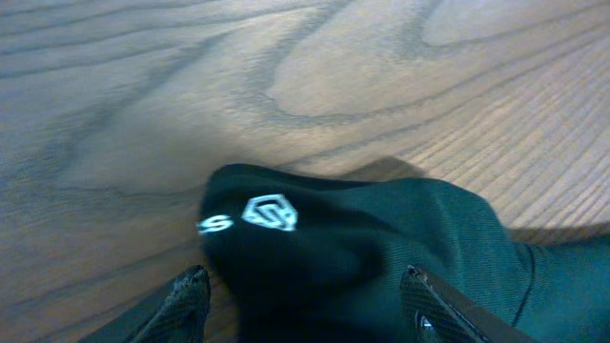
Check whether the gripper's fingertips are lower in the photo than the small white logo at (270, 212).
Yes.

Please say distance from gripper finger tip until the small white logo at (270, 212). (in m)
~0.029 metres.

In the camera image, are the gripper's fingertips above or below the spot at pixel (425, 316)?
Above.

